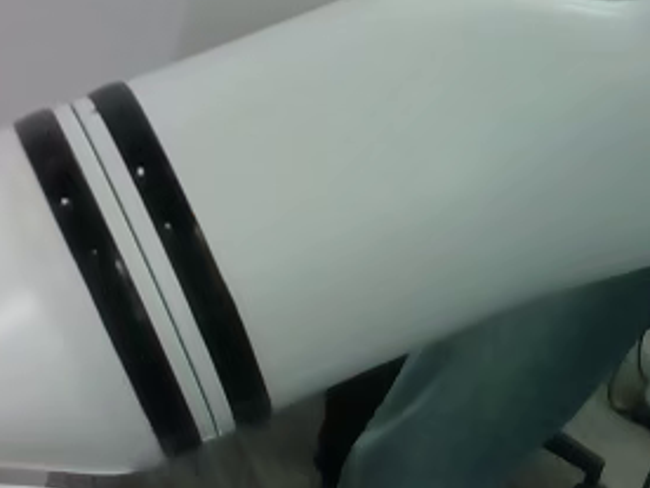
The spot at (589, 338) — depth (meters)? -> 1.25 meters
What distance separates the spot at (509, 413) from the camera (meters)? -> 1.29 meters
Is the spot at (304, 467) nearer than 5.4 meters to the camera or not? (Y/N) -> Y
